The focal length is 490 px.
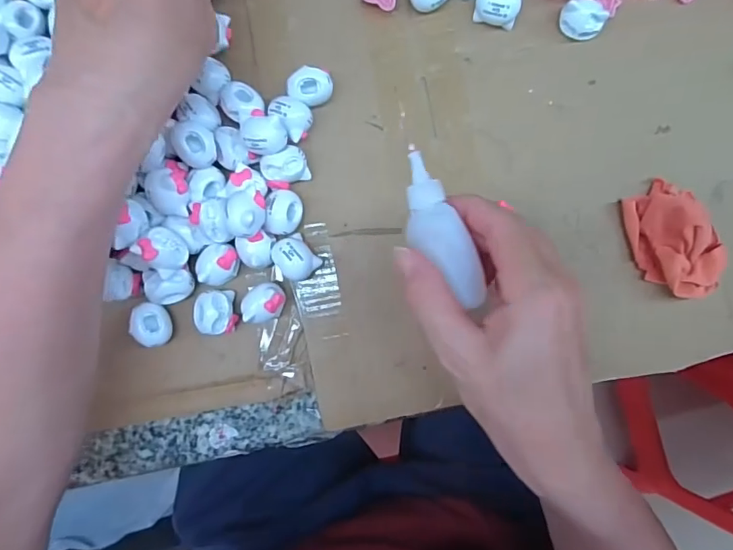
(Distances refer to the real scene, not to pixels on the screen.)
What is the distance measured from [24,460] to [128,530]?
88.3cm

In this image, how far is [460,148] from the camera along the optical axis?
300mm

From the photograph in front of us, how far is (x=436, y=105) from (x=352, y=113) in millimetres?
52

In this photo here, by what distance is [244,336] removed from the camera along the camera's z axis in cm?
30.4

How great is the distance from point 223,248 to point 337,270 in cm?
6.6

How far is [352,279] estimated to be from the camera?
300 millimetres

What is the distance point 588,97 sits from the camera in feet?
0.977

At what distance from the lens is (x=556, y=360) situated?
20.7cm

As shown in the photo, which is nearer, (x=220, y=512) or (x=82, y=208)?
(x=82, y=208)

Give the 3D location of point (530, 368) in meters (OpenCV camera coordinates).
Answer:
(0.070, 0.040, 0.204)

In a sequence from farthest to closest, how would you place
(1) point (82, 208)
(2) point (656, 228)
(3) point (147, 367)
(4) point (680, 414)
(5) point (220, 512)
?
(4) point (680, 414)
(5) point (220, 512)
(3) point (147, 367)
(2) point (656, 228)
(1) point (82, 208)

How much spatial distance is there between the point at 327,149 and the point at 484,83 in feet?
0.344

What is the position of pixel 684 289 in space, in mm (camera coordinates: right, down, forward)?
(190, 8, 282)

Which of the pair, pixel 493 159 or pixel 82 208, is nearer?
pixel 82 208

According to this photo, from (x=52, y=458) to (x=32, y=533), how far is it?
0.114 ft

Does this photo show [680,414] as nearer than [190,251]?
No

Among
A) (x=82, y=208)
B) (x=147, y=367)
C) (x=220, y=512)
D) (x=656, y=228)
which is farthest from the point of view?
(x=220, y=512)

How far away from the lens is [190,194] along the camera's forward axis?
284mm

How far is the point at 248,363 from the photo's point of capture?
11.97 inches

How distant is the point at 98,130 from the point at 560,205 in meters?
0.247

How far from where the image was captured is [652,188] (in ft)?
0.953

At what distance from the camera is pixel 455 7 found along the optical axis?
29.7 centimetres

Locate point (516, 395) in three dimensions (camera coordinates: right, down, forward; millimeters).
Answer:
(65, 52, 208)
